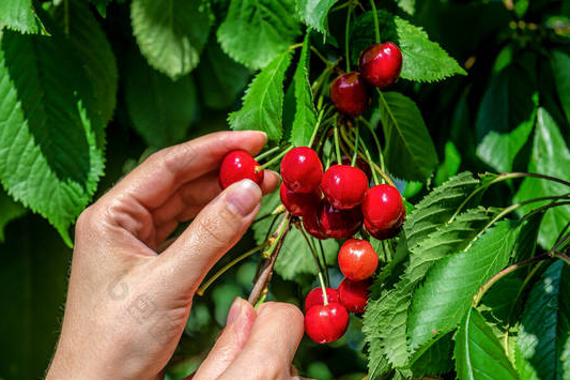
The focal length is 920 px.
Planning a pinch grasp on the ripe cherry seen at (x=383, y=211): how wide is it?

19 millimetres

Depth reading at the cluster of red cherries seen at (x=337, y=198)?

409 millimetres

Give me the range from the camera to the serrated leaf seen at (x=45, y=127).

497 millimetres

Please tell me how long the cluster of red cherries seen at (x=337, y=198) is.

136 millimetres

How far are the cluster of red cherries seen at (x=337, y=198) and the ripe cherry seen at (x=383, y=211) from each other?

21 millimetres

